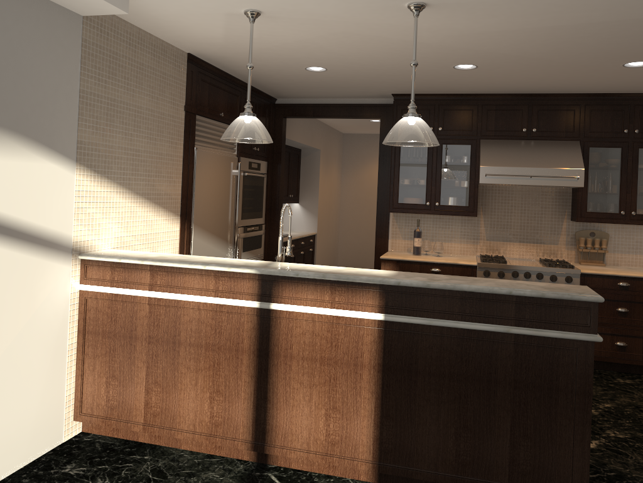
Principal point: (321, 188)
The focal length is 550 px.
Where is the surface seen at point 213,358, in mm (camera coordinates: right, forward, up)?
(-601, 3095, -943)

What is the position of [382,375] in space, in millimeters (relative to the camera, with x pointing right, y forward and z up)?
(312, 2858, -961)

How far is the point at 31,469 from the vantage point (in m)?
2.91

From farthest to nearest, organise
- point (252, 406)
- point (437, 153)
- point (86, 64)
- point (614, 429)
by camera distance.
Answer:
point (437, 153)
point (614, 429)
point (86, 64)
point (252, 406)

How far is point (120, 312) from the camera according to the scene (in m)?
3.25

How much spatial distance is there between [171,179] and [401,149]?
8.42ft

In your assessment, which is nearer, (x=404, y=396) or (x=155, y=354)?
(x=404, y=396)

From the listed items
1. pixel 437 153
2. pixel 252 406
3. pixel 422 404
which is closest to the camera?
pixel 422 404

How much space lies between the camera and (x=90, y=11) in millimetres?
3158

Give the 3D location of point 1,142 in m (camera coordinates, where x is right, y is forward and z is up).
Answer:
(-1.57, 2.72, 0.23)

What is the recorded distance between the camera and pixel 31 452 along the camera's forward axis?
299cm

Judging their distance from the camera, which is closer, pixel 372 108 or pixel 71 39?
pixel 71 39

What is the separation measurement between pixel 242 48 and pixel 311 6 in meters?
1.15

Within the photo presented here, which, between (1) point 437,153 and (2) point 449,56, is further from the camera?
(1) point 437,153

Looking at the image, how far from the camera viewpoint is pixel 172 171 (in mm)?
4311

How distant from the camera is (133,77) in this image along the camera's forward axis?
375cm

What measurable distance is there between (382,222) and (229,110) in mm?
2108

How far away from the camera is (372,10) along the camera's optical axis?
3.23 metres

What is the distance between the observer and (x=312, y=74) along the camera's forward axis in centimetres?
507

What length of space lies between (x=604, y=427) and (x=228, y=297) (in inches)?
108

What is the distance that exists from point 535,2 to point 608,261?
3588mm

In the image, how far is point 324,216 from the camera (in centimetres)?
882

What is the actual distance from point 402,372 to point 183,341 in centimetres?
124
